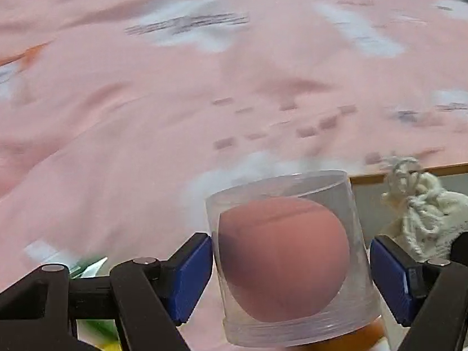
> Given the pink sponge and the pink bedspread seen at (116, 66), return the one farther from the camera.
pink bedspread
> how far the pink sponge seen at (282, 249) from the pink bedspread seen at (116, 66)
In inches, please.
17.5
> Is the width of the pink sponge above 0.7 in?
yes
